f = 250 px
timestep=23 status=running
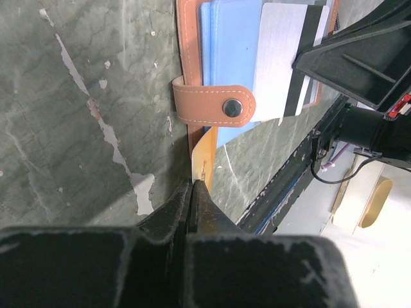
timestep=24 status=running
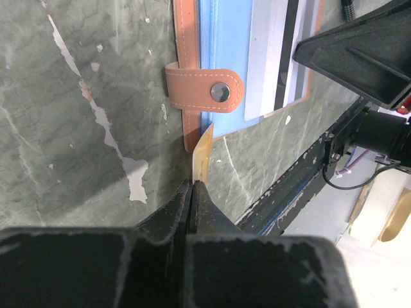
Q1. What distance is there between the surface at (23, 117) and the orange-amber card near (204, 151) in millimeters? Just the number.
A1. 97

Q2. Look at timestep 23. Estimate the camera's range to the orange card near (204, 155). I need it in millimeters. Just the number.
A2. 162

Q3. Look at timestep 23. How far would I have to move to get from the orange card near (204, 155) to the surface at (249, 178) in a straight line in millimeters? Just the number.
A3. 112

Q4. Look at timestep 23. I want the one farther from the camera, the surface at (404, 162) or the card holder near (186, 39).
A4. surface at (404, 162)

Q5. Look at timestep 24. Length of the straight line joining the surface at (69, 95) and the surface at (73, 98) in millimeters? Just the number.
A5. 2

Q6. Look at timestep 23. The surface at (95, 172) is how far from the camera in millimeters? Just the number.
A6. 125

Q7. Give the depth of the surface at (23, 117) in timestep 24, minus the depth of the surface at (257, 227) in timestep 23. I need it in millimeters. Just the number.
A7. -218

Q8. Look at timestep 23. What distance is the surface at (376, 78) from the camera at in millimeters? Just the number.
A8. 201

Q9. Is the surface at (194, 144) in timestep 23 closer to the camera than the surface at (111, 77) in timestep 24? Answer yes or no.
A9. no

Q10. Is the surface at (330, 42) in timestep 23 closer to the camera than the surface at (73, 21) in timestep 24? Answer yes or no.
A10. no

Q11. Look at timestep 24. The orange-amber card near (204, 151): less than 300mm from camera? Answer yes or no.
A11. yes

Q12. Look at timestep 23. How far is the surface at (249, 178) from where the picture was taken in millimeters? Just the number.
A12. 261

